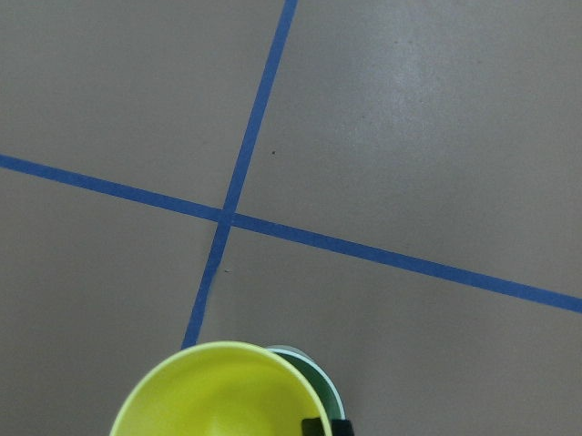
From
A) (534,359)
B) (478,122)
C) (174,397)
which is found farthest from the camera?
(478,122)

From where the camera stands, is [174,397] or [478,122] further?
[478,122]

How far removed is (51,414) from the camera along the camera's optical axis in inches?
11.83

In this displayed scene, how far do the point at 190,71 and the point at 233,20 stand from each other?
5.5 centimetres

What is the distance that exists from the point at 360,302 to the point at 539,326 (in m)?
0.127

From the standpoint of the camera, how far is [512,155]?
0.314 metres

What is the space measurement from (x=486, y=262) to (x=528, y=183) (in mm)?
68

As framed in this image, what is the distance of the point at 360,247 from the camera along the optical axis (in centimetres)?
30.9

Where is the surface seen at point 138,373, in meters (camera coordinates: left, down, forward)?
(0.109, 0.112, 0.302)

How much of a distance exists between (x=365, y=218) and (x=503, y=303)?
114 millimetres

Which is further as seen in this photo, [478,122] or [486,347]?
[478,122]

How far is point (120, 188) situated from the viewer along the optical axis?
32.3 cm

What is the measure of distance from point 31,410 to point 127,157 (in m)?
0.198

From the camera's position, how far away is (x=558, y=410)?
288 millimetres

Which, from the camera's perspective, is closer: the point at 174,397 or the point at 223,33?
the point at 174,397

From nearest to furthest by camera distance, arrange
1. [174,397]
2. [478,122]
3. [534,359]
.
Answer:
[174,397] < [534,359] < [478,122]

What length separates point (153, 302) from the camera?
0.309m

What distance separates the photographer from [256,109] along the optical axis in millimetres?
328

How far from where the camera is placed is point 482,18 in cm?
33.1

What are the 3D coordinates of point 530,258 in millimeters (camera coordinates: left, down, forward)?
(-173, 29, 303)

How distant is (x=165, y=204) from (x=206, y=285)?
0.069m

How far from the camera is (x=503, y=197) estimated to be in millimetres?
310

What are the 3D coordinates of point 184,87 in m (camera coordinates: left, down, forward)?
(0.085, -0.103, 0.333)
